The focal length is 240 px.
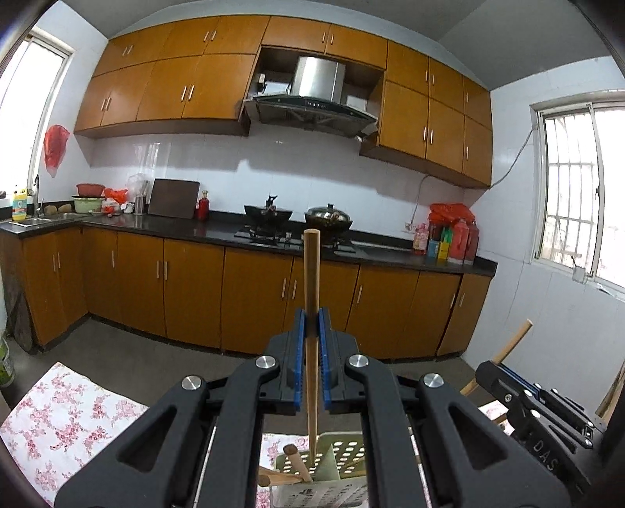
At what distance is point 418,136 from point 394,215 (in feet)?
2.277

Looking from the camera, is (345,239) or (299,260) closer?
(299,260)

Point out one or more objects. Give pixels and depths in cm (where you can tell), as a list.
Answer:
- wooden chopstick (311, 273)
- pale green perforated holder (344, 457): 20.9 cm

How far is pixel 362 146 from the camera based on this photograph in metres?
1.718

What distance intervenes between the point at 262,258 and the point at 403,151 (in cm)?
116.1

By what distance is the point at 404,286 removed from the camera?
56.16 inches

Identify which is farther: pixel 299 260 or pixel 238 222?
pixel 238 222

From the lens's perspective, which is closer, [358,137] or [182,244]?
[182,244]

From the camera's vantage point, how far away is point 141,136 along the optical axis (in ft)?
4.997

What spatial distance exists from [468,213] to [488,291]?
0.689 m

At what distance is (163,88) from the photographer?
1.146m

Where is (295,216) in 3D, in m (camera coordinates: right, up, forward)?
(-0.123, 0.284, 1.819)

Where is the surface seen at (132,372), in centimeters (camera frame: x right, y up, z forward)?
(-101.3, -67.3, 95.8)

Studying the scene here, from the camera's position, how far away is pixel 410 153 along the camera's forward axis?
1.460 meters

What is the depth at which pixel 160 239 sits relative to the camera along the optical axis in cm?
118.0

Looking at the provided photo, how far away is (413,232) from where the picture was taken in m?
1.959

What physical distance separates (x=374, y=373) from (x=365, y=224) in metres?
1.891

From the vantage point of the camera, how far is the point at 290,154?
5.663 ft
